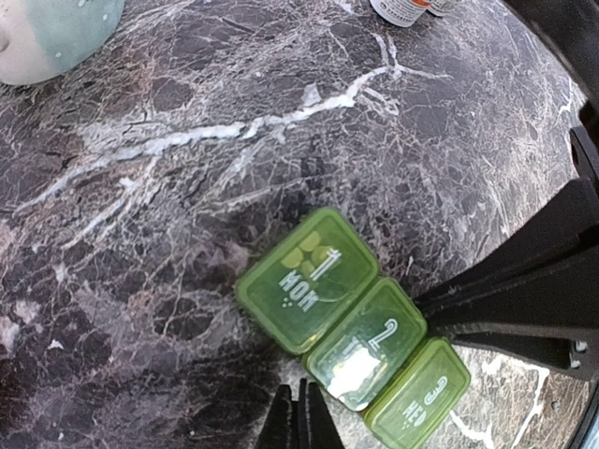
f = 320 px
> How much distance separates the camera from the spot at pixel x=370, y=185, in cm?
The spot at pixel x=370, y=185 sits about 13.2 centimetres away.
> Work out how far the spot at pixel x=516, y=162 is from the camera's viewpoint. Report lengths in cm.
Somewhere near 17.5 centimetres.
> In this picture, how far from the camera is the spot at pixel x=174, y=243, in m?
Depth: 0.104 metres.
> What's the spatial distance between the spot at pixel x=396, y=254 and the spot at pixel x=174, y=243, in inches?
Roughly 3.5 inches.
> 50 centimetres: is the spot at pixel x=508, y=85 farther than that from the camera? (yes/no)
no
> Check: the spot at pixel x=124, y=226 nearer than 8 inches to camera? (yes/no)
yes
